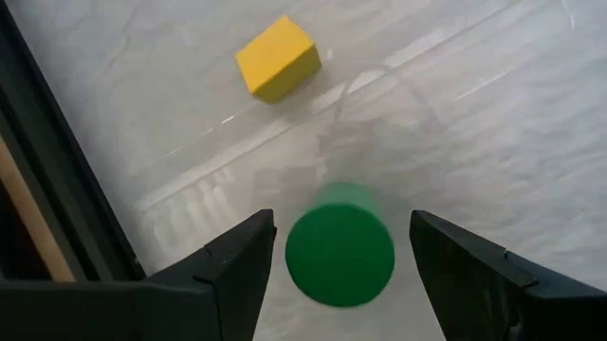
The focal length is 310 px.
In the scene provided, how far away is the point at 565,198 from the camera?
0.13 m

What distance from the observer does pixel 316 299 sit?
83 millimetres

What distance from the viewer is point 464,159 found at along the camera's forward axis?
132 millimetres

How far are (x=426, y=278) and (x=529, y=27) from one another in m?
0.11

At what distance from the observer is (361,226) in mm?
80

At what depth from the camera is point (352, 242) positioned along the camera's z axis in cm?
8.1

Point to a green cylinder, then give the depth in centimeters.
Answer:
(339, 251), 8.1 centimeters

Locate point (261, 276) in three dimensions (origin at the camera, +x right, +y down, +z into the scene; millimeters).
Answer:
(-13, 30, 90)

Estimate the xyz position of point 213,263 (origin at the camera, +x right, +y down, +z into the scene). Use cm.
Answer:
(-2.1, 2.0, 6.8)

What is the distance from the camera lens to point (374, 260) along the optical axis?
0.08 m

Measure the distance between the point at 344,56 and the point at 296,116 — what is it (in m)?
0.03

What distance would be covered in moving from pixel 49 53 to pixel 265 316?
0.17 m

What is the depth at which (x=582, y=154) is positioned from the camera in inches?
4.98

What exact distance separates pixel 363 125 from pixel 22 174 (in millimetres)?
163

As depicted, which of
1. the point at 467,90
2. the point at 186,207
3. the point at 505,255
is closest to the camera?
the point at 505,255

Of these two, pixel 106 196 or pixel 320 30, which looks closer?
pixel 320 30

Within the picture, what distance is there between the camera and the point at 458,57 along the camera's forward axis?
129 millimetres

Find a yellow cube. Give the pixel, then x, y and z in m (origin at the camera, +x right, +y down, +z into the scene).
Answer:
(276, 58), at (-0.012, -0.046, 0.120)
